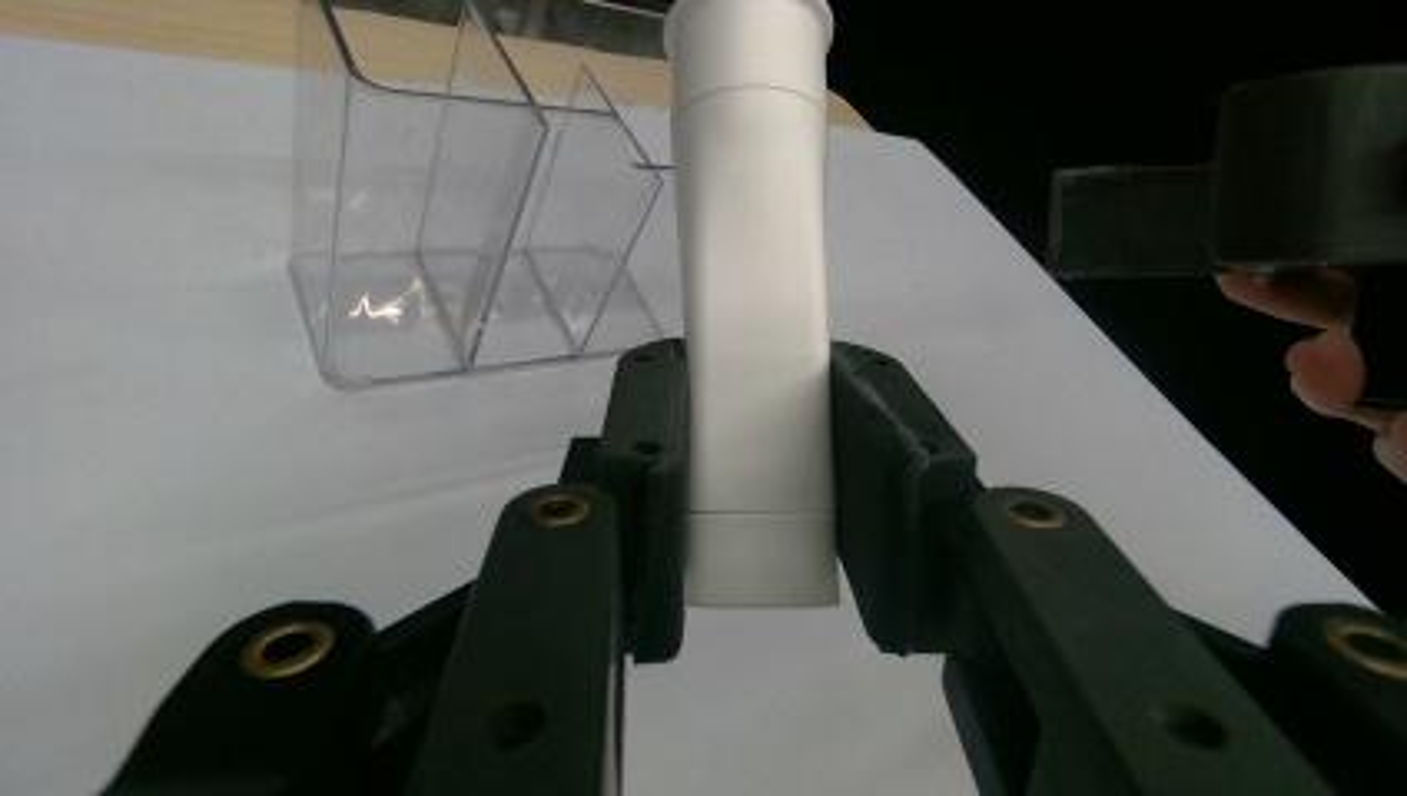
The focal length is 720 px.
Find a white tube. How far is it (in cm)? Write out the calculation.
Location: (744, 44)
Opposite edges: (688, 304), (824, 302)
Apparent span = sqrt((824 - 688)^2 + (304 - 302)^2) = 136 px
True span ≈ 1.7 cm
Distance = focal length * true span / apparent span = 720 * 1.7 / 136 = 9.0 cm
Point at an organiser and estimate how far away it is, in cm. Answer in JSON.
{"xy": [476, 187], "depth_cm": 17.8}
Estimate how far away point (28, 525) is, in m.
0.161
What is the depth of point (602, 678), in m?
0.051
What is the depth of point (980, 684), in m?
0.070
